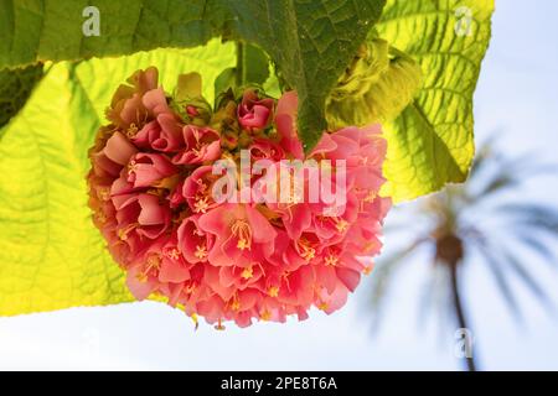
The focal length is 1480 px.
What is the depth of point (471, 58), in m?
0.740
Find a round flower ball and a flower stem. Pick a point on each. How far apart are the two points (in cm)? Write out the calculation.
Round flower ball: pixel (232, 230), depth ≈ 60.7 cm
Flower stem: pixel (239, 64), depth ≈ 65.4 cm
Gap in the image plane ≈ 7.3 cm
Depth gap = 65.4 − 60.7 = 4.7 cm
Total distance = √(gap in the image plane² + depth gap²) = √(7.3² + 4.7²) = 8.7 cm
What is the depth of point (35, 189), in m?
0.767
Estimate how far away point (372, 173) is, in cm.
64.6
